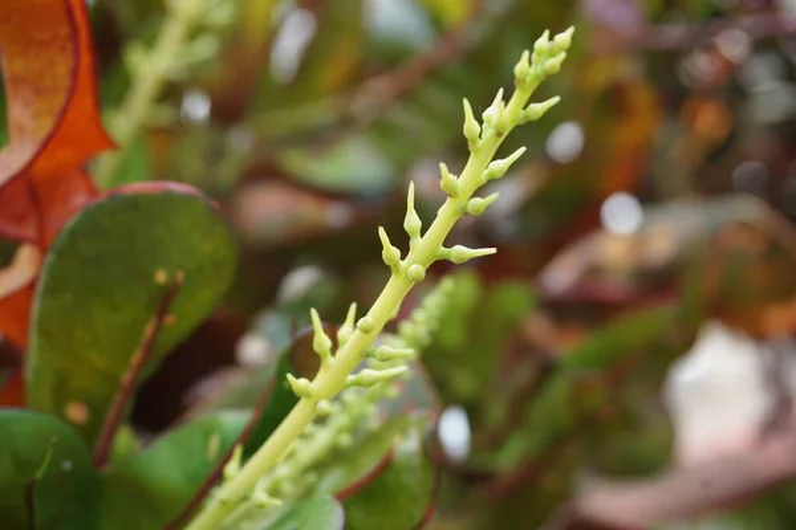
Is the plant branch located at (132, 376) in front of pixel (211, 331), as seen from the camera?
Yes

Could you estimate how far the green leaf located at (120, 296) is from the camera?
30 cm

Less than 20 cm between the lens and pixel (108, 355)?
No

